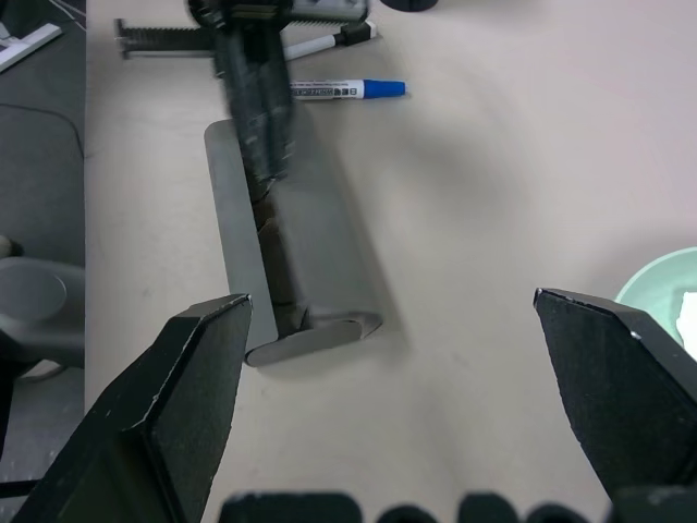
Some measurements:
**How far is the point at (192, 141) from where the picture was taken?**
Around 27.0 cm.

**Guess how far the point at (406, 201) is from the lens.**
25.7 cm, roughly.

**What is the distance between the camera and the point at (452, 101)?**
The depth is 30.4 cm.

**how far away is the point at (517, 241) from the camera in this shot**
Its depth is about 24.9 cm.

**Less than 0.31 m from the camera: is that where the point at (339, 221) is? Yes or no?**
yes

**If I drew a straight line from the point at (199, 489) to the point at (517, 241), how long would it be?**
That's roughly 22.4 cm.

